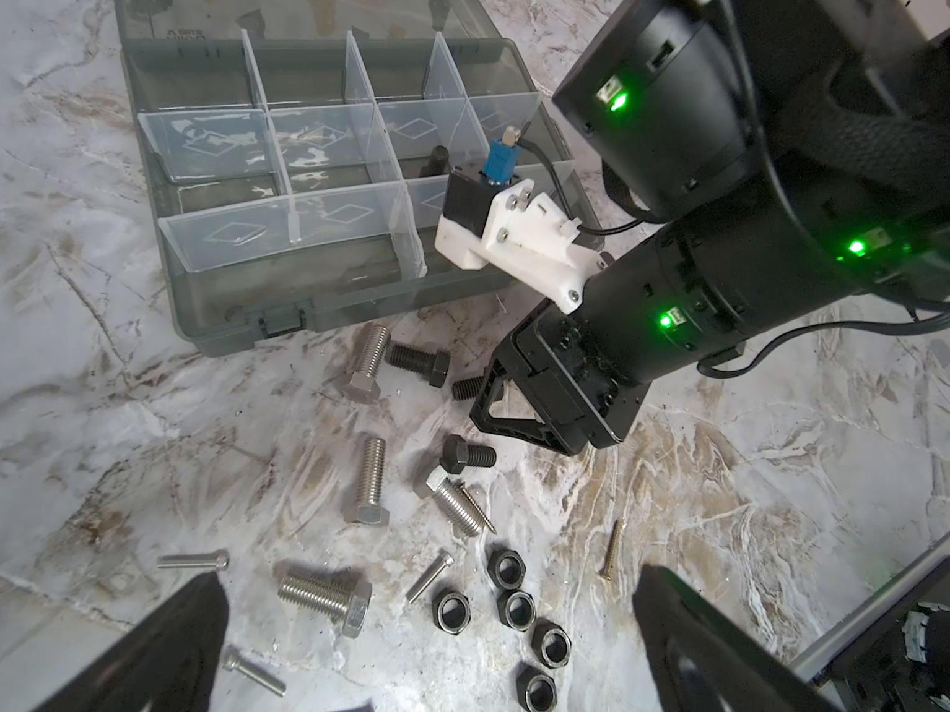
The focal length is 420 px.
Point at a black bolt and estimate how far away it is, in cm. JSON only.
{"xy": [431, 365], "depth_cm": 28.9}
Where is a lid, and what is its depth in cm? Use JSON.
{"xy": [171, 4], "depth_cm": 34.1}
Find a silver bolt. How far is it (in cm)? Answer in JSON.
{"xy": [443, 561], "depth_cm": 26.3}
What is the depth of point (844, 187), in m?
0.126
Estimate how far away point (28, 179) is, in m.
0.273
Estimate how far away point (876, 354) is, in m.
0.436
